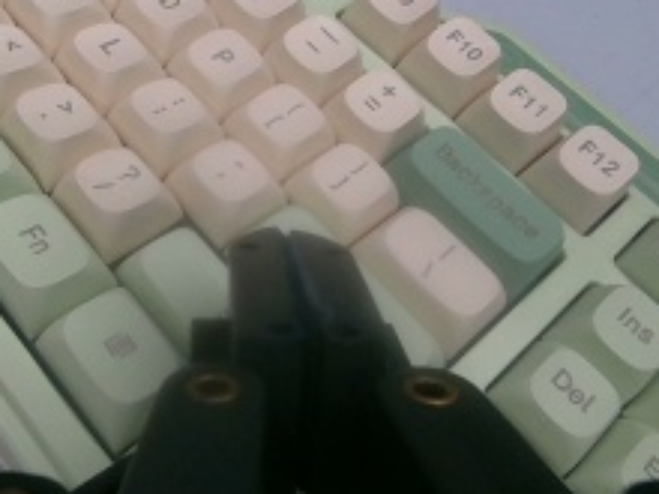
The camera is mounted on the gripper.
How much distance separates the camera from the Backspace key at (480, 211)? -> 13.2 cm
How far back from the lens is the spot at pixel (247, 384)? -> 7.1 cm
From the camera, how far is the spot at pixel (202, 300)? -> 10.2 cm
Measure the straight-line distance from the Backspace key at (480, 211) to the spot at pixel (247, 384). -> 7.5 cm
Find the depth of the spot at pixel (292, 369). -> 7.7 cm
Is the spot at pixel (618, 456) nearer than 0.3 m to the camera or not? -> yes
